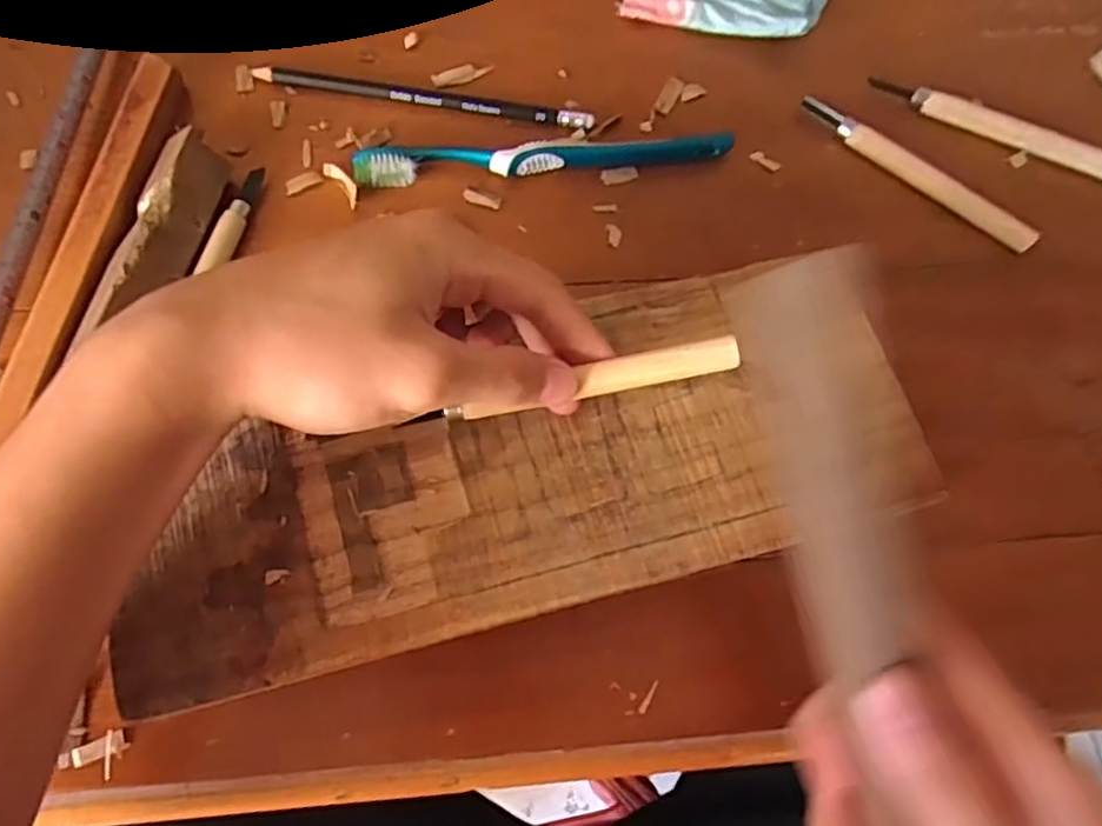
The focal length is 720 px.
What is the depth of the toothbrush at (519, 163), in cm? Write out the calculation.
Edge pixels: (352, 168), (726, 153)
Physical span across the view ≈ 18.5 cm
Span in pixels = √((726 - 352)² + (168 - 153)²) = 374 px
Distance = focal length × physical span / span in pixels = 720 × 18.5 / 374 = 35.6 cm
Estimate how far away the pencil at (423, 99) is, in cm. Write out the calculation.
Edge pixels: (250, 71), (595, 123)
Physical span across the view ≈ 17.8 cm
Span in pixels = √((595 - 250)² + (123 - 71)²) = 349 px
Distance = focal length × physical span / span in pixels = 720 × 17.8 / 349 = 36.7 cm
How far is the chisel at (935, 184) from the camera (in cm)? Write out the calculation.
Edge pixels: (802, 99), (1033, 246)
Physical span across the view ≈ 13.7 cm
Span in pixels = √((1033 - 802)² + (246 - 99)²) = 274 px
Distance = focal length × physical span / span in pixels = 720 × 13.7 / 274 = 36.0 cm
